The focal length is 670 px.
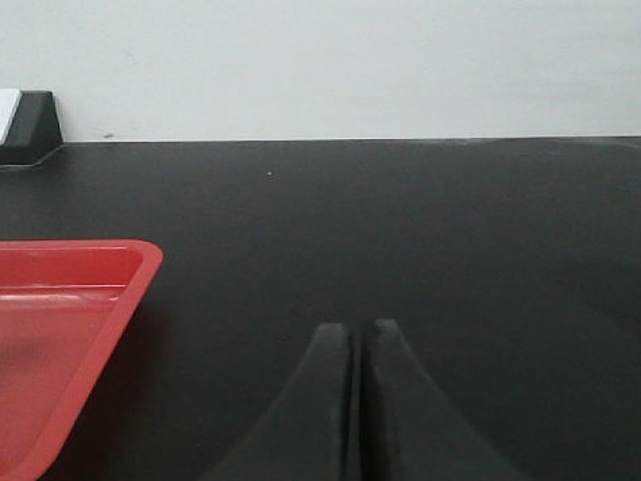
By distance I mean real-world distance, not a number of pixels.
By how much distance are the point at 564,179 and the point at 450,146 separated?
0.160 meters

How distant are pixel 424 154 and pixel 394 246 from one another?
257mm

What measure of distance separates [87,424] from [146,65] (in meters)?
0.559

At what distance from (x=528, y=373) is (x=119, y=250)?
0.313 m

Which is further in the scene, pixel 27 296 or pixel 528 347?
pixel 27 296

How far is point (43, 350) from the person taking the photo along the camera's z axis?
456 mm

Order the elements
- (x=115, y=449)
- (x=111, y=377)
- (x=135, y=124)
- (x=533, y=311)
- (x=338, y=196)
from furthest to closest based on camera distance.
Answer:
(x=135, y=124), (x=338, y=196), (x=533, y=311), (x=111, y=377), (x=115, y=449)

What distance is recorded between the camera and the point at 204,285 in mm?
530

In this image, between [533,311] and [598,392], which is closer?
[598,392]

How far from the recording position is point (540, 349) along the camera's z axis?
43.8 centimetres

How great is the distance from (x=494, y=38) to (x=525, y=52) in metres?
0.044

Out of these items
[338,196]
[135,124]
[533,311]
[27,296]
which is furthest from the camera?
[135,124]

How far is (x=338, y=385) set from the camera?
9.3cm

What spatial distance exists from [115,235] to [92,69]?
0.323 meters

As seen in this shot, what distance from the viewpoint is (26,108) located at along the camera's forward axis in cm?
82.8

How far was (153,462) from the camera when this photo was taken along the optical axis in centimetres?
36.3

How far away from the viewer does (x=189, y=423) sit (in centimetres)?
38.8

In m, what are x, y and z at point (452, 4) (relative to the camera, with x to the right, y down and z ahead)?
(0.160, -0.286, 0.791)

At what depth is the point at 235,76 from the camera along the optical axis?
0.841 m

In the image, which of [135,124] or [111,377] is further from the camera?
[135,124]

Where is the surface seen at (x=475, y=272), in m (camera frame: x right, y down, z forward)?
(0.125, 0.026, 0.537)

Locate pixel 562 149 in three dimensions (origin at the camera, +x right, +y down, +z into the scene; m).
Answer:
(0.298, -0.112, 0.807)

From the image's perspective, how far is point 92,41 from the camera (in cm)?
82.9
